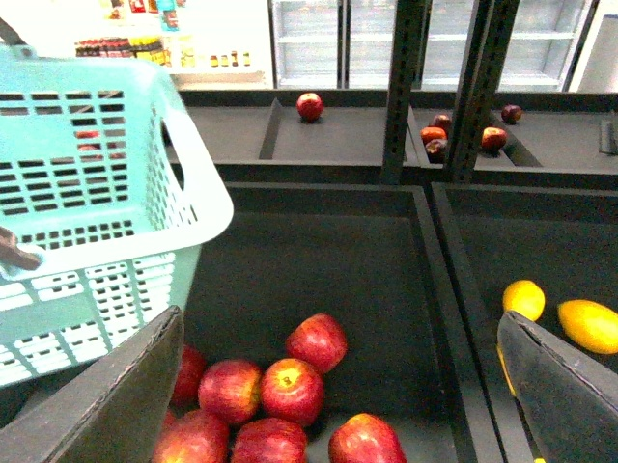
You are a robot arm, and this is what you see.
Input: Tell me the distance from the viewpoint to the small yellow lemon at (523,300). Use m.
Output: 0.575 m.
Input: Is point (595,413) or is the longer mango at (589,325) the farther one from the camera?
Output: The longer mango at (589,325).
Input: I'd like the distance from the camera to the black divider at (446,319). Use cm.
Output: 53.1 cm.
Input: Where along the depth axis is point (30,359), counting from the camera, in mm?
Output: 301 mm.
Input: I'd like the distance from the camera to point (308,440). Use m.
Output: 0.434 m.
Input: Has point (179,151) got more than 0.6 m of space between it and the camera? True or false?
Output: False.
